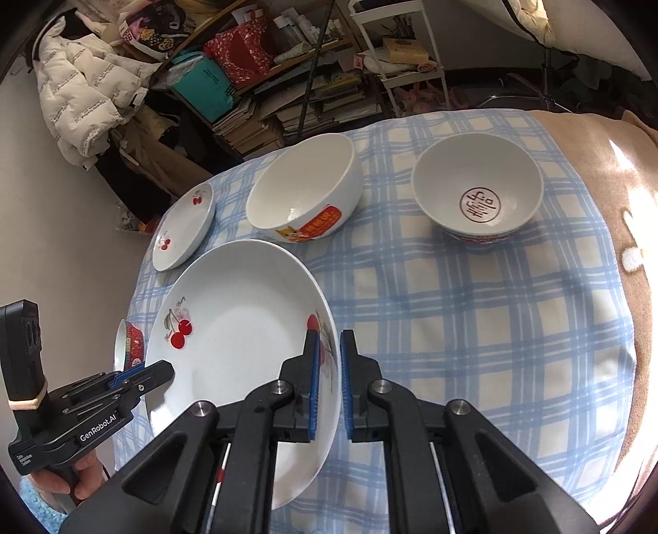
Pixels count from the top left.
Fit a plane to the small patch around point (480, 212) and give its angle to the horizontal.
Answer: 9 degrees.
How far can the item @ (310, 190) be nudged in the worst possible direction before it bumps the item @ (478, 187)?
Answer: 4.8 centimeters.
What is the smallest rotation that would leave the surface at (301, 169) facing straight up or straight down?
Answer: 58 degrees.
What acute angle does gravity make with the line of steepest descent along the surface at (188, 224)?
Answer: 86 degrees.
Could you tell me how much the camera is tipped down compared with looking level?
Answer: 54 degrees.
